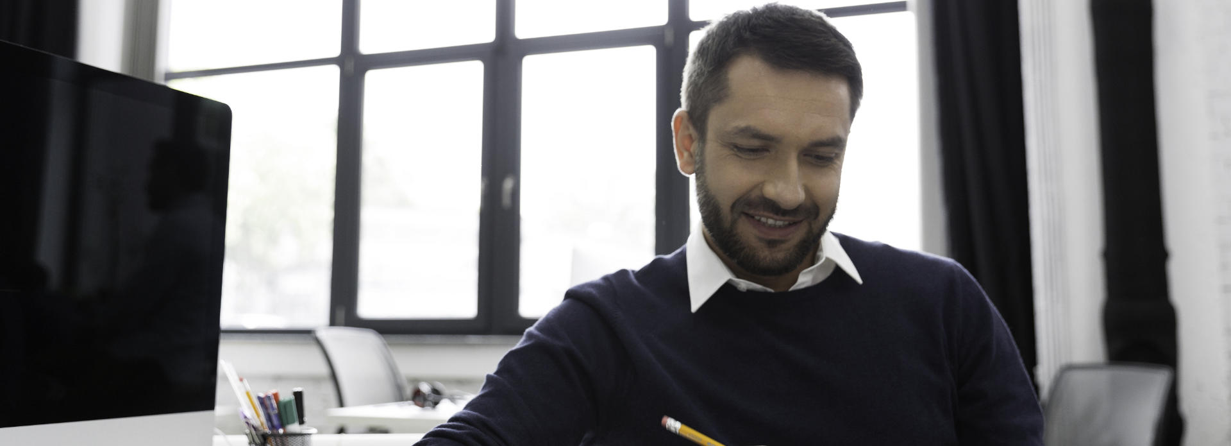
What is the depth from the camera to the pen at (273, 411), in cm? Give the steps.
Edges: (267, 392), (275, 431)
Actual size across the view ~ 4.7 cm
Apparent size = sqrt((275 - 267)**2 + (431 - 392)**2) = 40 px
Focal length ~ 950 px
Depth = focal length * actual size / apparent size = 950 * 4.7 / 40 = 111.6 cm
